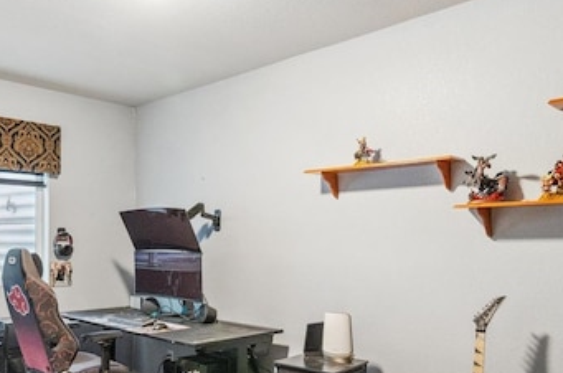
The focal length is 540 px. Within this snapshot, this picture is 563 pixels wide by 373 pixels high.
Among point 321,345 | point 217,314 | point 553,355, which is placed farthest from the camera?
point 217,314

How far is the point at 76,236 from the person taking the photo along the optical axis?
14.2 feet

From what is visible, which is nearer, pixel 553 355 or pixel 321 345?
pixel 553 355

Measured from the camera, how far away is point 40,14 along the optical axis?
2.84 metres

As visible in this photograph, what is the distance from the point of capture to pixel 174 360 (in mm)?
3649

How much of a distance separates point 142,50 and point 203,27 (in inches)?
21.9

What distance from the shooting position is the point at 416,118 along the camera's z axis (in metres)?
3.15

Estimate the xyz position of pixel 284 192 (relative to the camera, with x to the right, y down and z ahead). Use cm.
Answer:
(1, 5, 370)

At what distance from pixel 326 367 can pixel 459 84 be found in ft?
5.39

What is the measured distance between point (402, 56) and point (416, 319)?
4.81ft

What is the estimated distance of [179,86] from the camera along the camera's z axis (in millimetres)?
4333

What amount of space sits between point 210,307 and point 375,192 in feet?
4.93

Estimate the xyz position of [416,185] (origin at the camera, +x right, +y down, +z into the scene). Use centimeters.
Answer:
(73, 1, 311)

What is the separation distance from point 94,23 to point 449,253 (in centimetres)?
231

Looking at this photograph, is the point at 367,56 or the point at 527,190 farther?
the point at 367,56

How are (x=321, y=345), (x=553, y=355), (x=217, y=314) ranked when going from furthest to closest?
(x=217, y=314) → (x=321, y=345) → (x=553, y=355)

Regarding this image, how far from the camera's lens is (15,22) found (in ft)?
9.63

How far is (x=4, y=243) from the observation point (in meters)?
3.92

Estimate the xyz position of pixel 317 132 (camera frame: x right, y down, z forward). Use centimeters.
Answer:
(22, -34, 357)

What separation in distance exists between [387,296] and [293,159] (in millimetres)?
1100

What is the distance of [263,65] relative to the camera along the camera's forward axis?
3879mm

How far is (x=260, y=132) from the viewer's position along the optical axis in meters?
3.89
